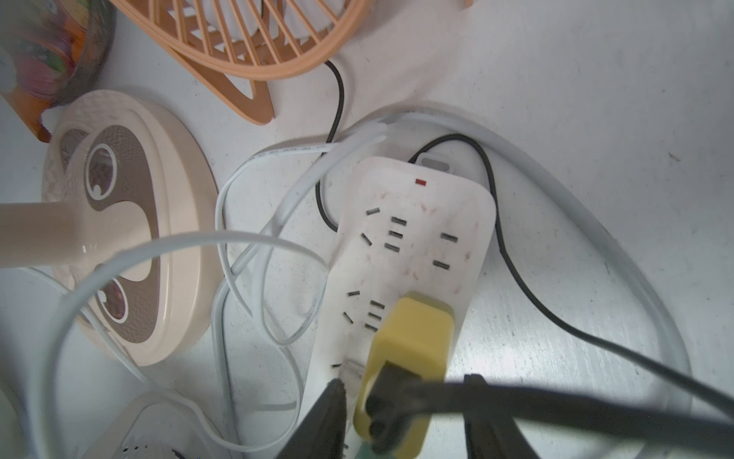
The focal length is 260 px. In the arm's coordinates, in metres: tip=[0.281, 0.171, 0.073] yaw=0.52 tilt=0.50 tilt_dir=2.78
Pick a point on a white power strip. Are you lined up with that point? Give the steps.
White power strip: pixel (416, 222)
Where the gripper would land: (385, 382)
Gap right in the image ≈ 0.003 m
Gap up in the image ≈ 0.054 m
Image right, in the arm's axes = (cos(yaw), sin(yaw)) = (cos(0.52), sin(0.52)) = (0.868, 0.497)
Image up, in the arm's axes = (-sin(yaw), cos(yaw)) = (-0.497, 0.868)
Move = gap right × image right + gap up × image up = 0.003 × (0.868, 0.497) + 0.054 × (-0.497, 0.868) = (-0.024, 0.048) m
Target = tip + move = (0.281, 0.171) + (-0.024, 0.048) = (0.257, 0.219) m
Length of the move = √((-0.024)² + 0.048²) = 0.054 m
Lined up (within 0.02 m)? 0.054 ≥ 0.02, so no
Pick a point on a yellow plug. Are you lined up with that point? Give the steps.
Yellow plug: pixel (416, 349)
Where the gripper would land: (385, 382)
Gap right in the image ≈ 0.011 m
Gap up in the image ≈ 0.012 m
Image right, in the arm's axes = (cos(yaw), sin(yaw)) = (cos(0.52), sin(0.52)) = (0.868, 0.497)
Image up, in the arm's axes = (-sin(yaw), cos(yaw)) = (-0.497, 0.868)
Move = gap right × image right + gap up × image up = 0.011 × (0.868, 0.497) + 0.012 × (-0.497, 0.868) = (0.004, 0.016) m
Target = tip + move = (0.281, 0.171) + (0.004, 0.016) = (0.285, 0.187) m
Length of the move = √(0.004² + 0.016²) = 0.016 m
Lined up (within 0.02 m)? 0.016 < 0.02, so yes
